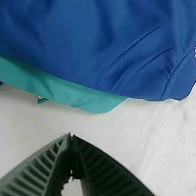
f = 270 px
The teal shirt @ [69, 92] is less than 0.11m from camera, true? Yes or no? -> No
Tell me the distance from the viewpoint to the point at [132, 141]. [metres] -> Approx. 0.280m
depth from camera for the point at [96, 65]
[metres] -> Approx. 0.251m
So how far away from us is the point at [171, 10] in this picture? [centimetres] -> Approx. 24.8cm
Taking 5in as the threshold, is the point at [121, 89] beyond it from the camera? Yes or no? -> Yes
